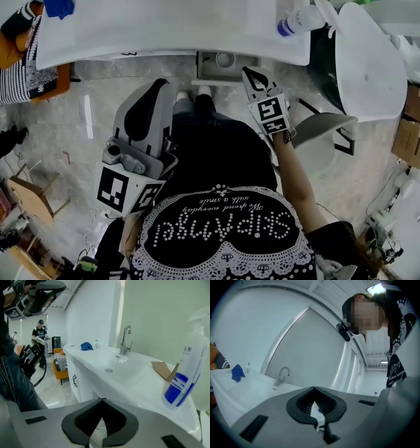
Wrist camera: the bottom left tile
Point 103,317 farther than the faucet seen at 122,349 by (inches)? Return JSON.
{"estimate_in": 8.0}
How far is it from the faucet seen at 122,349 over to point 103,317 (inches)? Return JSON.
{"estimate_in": 23.6}
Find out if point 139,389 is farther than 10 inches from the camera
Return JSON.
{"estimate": false}
